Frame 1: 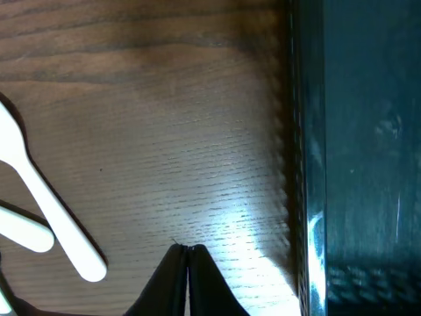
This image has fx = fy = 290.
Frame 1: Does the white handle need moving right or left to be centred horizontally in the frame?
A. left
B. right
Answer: B. right
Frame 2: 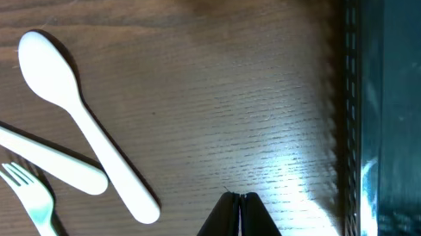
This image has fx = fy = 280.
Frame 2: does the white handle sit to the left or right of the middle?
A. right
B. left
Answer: B. left
